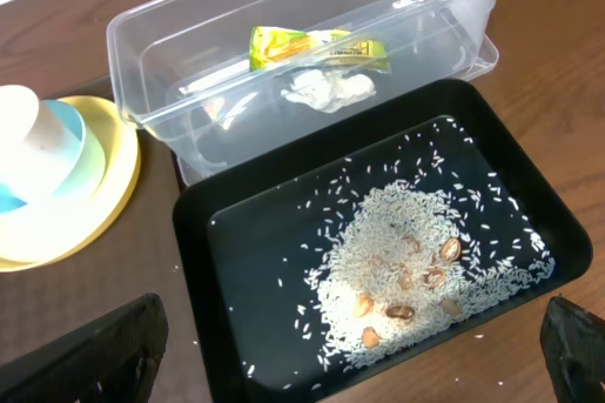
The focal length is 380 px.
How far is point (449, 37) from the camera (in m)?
0.340
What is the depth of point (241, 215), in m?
0.332
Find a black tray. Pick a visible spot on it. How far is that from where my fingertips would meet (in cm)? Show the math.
Where the fingertips would meet: pixel (348, 330), depth ≈ 9.5 cm
Black tray: pixel (243, 220), depth ≈ 32.9 cm
Forward = object depth - fingertip depth = 32.9 - 9.5 = 23.4 cm
Right of the fingertips ≈ -9.0 cm
Down from the fingertips ≈ -0.9 cm
Straight-line distance = √(forward² + right² + down²) = √(23.4² + (-9.0)² + (-0.9)²) = 25.1 cm
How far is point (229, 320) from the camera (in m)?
0.296
